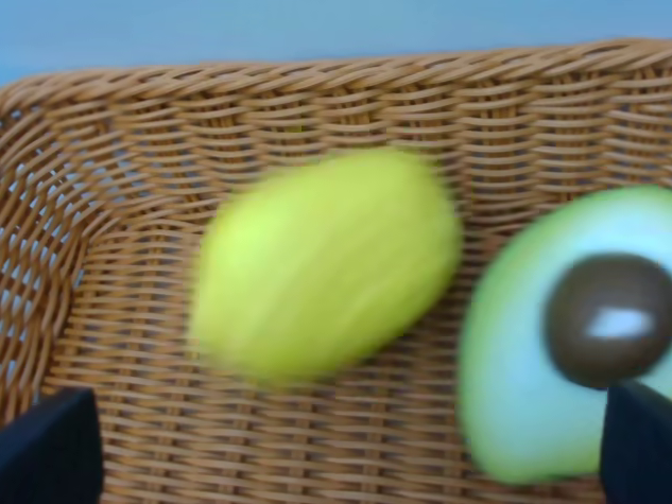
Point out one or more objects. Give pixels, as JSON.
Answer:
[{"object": "lemon", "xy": [324, 262]}]

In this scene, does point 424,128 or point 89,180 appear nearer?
point 424,128

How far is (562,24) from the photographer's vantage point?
0.669 ft

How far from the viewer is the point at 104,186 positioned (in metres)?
0.256

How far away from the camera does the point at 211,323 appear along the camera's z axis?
0.567ft

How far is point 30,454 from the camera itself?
0.090 metres

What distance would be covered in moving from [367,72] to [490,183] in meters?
0.058

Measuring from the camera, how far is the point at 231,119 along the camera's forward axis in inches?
8.97

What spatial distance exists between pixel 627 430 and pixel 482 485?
0.091 meters

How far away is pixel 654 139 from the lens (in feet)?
0.678

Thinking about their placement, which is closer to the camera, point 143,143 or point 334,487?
point 334,487

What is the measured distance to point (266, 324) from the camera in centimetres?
16.7

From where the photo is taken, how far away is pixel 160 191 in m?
0.255

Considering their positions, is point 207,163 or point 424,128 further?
point 207,163

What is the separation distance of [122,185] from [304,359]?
0.126 meters

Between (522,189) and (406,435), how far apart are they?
0.307 ft

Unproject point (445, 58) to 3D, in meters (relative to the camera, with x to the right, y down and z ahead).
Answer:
(0.035, -0.062, 0.207)

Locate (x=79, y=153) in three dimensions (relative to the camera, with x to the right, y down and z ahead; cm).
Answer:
(-9.8, -3.8, 24.6)
